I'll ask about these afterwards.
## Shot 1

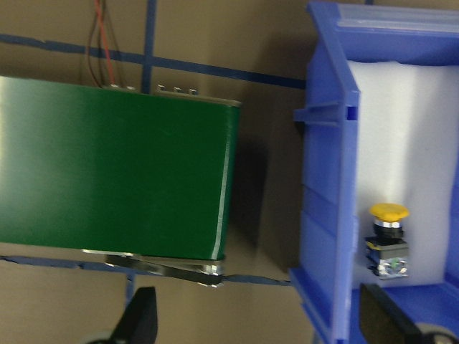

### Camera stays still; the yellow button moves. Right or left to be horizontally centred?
left

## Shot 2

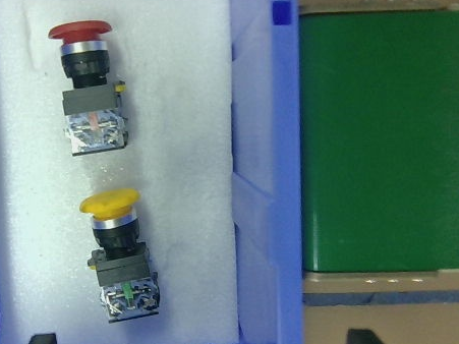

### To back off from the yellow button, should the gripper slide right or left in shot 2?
right

